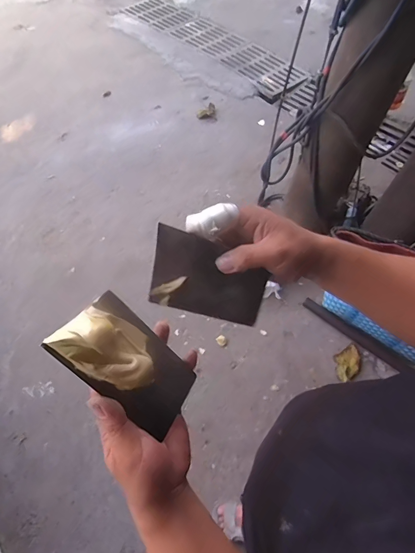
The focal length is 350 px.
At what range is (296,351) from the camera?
151.9 cm

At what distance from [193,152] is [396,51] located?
1248mm

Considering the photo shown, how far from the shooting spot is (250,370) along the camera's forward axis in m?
1.398

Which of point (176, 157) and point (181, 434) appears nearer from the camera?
point (181, 434)

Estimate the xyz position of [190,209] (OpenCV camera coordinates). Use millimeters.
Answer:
(-87, -333, 1725)

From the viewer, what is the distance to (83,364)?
27.4 centimetres

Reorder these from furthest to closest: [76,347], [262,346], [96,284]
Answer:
[96,284]
[262,346]
[76,347]

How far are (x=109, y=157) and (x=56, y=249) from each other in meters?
0.652

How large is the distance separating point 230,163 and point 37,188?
113.4cm

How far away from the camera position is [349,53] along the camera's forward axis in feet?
3.616

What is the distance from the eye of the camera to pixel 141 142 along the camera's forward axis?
217.9 cm

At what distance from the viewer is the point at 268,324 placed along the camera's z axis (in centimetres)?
152.9

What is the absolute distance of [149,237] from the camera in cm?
176.8

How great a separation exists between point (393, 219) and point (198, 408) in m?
1.106

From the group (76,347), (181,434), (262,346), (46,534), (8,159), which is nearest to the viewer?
(76,347)

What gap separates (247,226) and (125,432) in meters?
0.215

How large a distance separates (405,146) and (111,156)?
1911mm

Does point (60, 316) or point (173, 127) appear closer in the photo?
point (60, 316)

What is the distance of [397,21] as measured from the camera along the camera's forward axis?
3.207 ft

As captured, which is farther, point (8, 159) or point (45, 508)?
point (8, 159)

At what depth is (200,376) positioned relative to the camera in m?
1.364

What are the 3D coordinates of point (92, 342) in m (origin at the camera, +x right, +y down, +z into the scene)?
(-0.088, 0.051, 0.266)

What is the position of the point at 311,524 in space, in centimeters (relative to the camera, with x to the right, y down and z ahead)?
(8.2, 19.7, 27.5)
